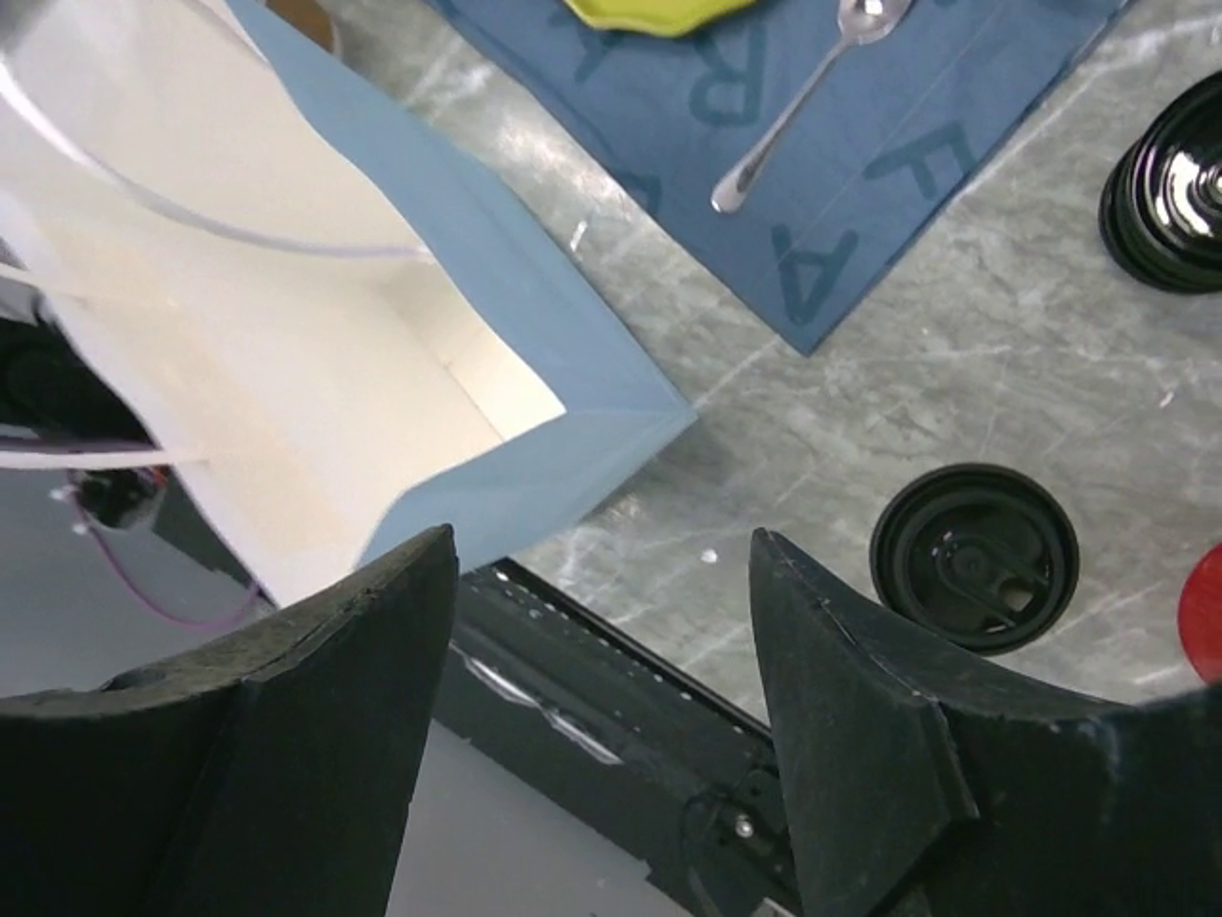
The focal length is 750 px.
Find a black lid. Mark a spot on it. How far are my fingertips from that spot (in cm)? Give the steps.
Where the fingertips would meet: pixel (598, 547), depth ≈ 14.9 cm
Black lid: pixel (974, 549), depth ≈ 33.2 cm
Ahead = object depth − fingertip depth = 33.2 − 14.9 = 18.3 cm
Right of the fingertips ≈ 16.1 cm
Down from the fingertips ≈ 2.4 cm
Total distance = √(ahead² + right² + down²) = √(18.3² + 16.1² + 2.4²) = 24.5 cm
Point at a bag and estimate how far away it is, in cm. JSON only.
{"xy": [430, 333], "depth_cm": 50.3}
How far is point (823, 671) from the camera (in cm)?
9.2
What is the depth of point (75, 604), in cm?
59.4
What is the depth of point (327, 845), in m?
0.089
